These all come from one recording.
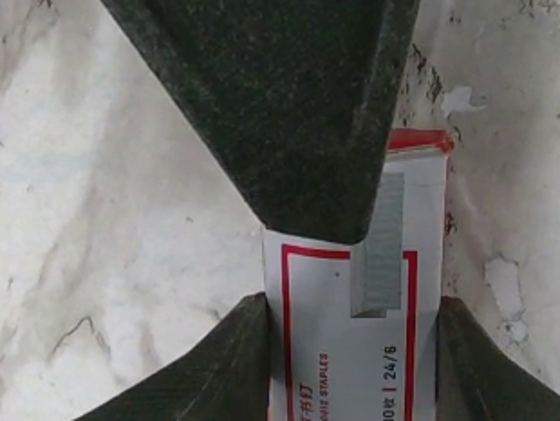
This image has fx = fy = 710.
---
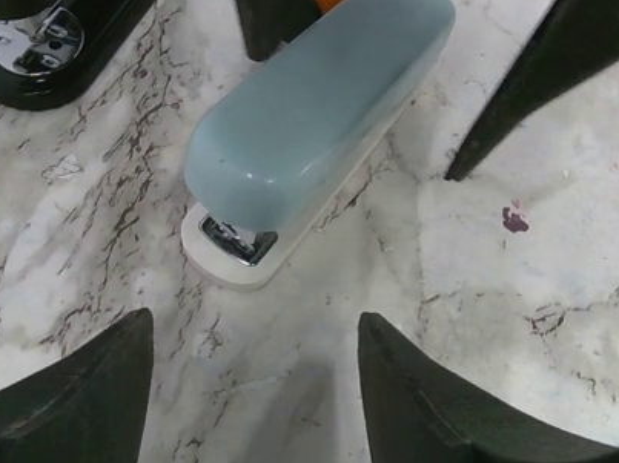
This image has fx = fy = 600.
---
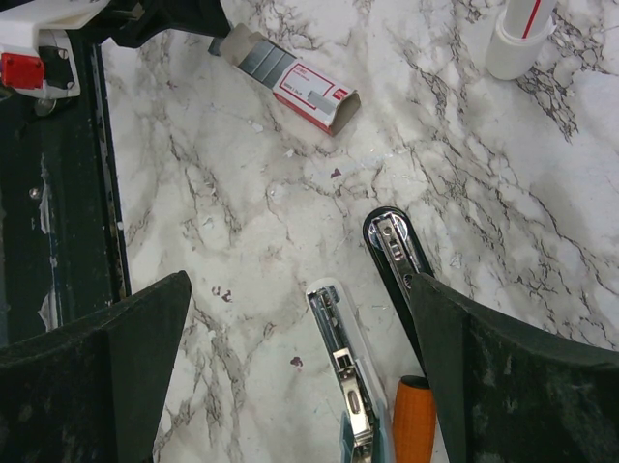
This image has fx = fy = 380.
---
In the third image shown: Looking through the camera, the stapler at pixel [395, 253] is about 25.9 cm away.
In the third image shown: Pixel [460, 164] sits 28.6 cm from the camera.
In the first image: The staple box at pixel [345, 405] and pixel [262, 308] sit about 2.6 cm from each other.
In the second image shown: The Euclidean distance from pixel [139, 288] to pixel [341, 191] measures 6.9 cm.
